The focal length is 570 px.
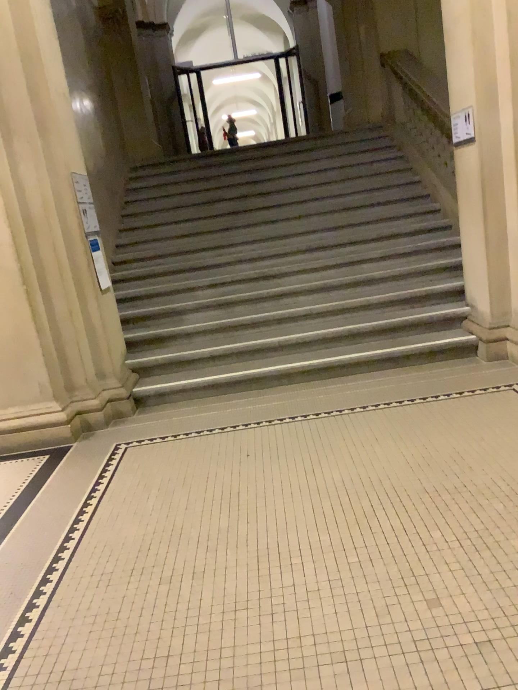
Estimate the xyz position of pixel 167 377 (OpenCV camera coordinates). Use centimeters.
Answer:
(-72, 32, 458)

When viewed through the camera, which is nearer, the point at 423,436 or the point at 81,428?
the point at 423,436

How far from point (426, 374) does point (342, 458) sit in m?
1.35

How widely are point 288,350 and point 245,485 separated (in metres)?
1.94

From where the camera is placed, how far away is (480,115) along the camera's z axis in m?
3.98

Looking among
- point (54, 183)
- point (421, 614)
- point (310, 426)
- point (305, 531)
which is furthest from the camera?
point (54, 183)

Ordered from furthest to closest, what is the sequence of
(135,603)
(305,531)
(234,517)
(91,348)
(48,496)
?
(91,348), (48,496), (234,517), (305,531), (135,603)

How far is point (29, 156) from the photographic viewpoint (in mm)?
3873

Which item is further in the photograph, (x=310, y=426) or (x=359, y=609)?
(x=310, y=426)

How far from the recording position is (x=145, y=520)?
2.74 m

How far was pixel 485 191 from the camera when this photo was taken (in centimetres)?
409

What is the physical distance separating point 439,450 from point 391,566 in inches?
38.9

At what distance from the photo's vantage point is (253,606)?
2043mm

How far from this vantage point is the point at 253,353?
15.6ft

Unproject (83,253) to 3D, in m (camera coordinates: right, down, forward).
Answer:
(-1.28, -0.62, 4.22)

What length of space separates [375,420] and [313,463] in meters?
0.65

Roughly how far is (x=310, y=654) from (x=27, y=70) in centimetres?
382

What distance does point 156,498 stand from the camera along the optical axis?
2.94 metres

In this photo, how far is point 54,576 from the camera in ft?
7.92

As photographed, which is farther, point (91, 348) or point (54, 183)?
point (91, 348)

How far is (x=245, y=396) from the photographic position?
428 centimetres

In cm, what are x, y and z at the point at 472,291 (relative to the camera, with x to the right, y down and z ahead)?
(169, -37, 453)

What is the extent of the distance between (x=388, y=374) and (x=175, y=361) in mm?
1713
